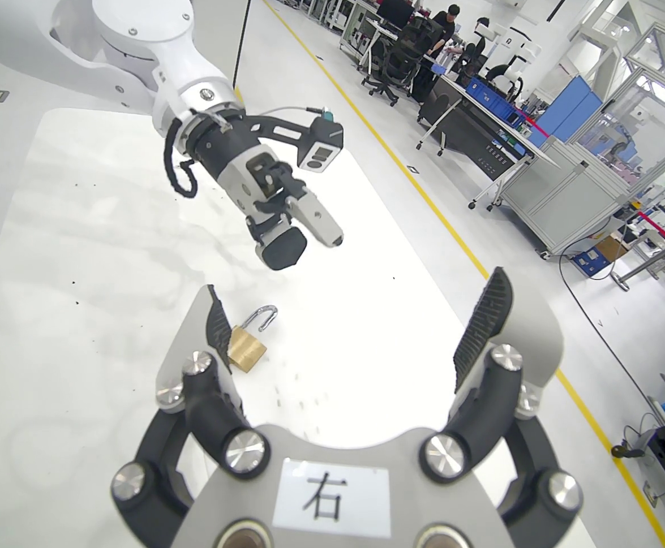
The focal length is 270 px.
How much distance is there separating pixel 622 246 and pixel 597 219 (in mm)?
882

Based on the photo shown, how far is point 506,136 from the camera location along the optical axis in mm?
2542

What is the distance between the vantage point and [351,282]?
1.376 feet

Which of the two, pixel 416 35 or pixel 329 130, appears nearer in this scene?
pixel 329 130

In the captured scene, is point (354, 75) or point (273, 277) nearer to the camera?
point (273, 277)

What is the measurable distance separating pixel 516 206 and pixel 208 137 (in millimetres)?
3385

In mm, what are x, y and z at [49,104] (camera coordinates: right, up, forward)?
(-1324, 791, 1093)

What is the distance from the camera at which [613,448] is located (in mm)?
1375

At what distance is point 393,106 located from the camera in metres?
3.87

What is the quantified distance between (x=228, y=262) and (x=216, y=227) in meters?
0.07

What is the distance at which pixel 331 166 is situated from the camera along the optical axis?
0.60 meters

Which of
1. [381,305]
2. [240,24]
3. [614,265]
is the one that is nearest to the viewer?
[381,305]

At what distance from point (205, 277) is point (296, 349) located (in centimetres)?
14.7

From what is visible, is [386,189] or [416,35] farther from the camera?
[416,35]

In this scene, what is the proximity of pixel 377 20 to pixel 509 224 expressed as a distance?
162.71 inches

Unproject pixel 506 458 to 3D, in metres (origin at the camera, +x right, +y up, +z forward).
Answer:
(0.229, -0.242, 0.338)

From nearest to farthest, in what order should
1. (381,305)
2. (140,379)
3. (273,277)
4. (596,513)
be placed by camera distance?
1. (140,379)
2. (273,277)
3. (381,305)
4. (596,513)

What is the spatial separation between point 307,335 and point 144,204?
0.29m

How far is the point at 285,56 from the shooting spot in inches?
134.01

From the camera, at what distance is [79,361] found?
0.784ft

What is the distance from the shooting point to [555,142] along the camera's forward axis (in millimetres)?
2442

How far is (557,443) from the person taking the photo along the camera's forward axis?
128.6 centimetres

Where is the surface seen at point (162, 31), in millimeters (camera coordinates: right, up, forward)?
(-140, 199, 199)
